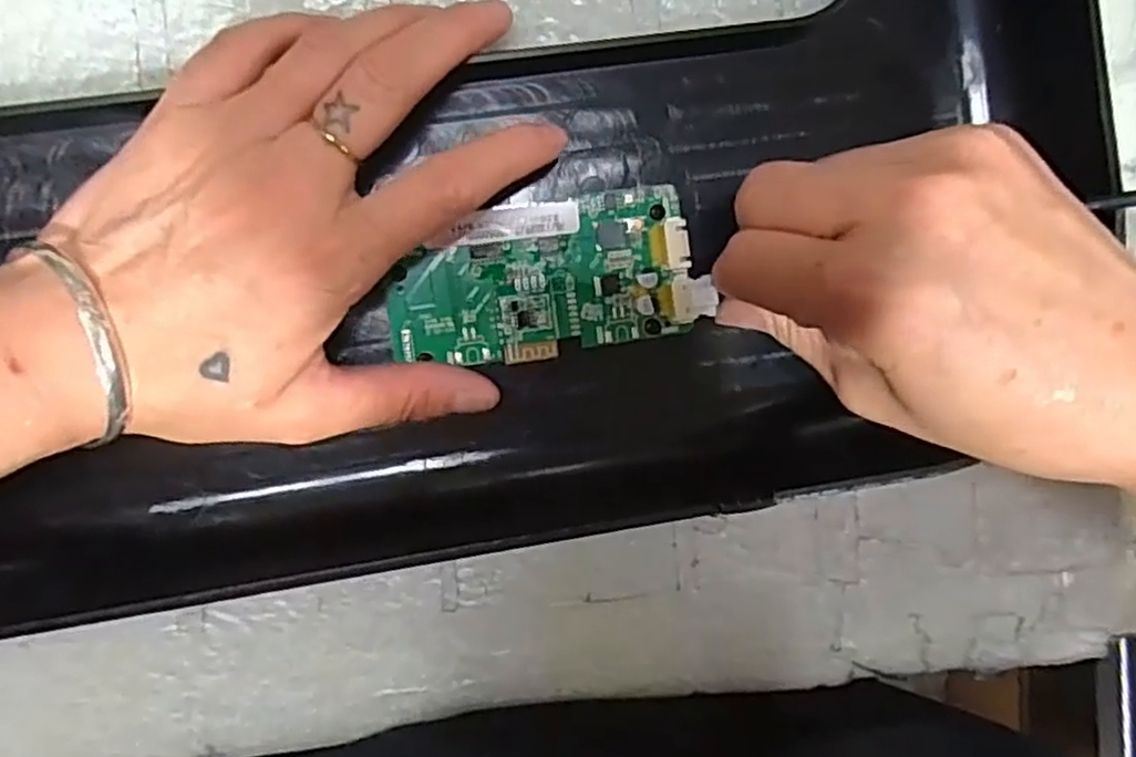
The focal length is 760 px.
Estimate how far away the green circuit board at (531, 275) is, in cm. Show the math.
Opposite edges: (387, 321), (708, 277)
Physical size: about 10.1 cm
Size in the image = sqrt((708 - 387)^2 + (321 - 277)^2) = 324 px
Depth = focal length * physical size / size in the image = 760 * 10.1 / 324 = 23.7 cm
